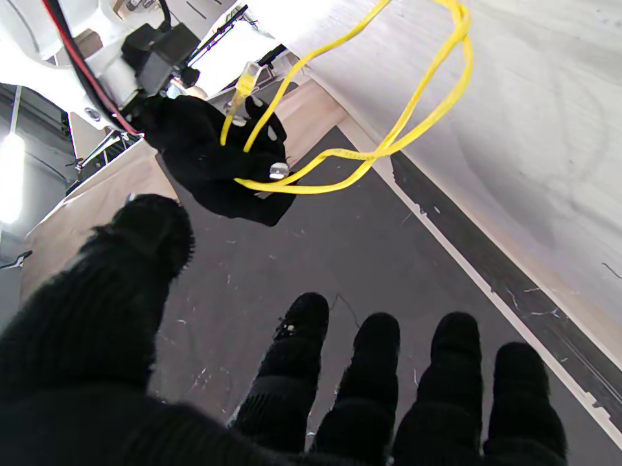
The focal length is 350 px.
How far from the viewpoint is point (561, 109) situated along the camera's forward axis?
21.0 centimetres

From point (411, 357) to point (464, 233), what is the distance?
209mm

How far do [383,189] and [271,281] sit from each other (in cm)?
27.8

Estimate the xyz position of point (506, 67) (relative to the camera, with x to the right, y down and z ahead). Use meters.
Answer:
(0.129, -0.109, 0.226)

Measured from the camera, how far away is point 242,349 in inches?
26.04

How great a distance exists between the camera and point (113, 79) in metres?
0.255

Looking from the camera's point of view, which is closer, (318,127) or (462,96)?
(462,96)

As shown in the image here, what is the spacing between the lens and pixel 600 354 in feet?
1.320

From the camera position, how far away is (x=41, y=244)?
1.219 m

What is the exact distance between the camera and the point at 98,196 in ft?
3.763

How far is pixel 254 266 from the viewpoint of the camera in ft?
2.405

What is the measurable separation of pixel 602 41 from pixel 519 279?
1.275 ft

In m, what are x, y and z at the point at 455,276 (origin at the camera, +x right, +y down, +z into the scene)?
(0.220, 0.065, 0.527)

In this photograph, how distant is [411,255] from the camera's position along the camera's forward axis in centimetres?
57.5

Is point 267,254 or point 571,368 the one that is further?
point 267,254

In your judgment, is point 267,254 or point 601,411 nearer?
point 601,411

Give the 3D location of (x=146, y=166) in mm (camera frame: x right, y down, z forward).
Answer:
(-483, -195, 1065)

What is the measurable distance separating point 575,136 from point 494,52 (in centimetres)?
7.6

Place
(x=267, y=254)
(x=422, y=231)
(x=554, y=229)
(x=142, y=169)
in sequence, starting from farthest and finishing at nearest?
(x=142, y=169)
(x=267, y=254)
(x=422, y=231)
(x=554, y=229)

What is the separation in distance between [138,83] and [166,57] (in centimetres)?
3.4

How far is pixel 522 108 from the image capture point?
242 mm

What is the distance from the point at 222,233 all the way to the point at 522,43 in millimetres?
711

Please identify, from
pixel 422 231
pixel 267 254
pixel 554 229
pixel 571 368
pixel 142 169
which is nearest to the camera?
pixel 554 229
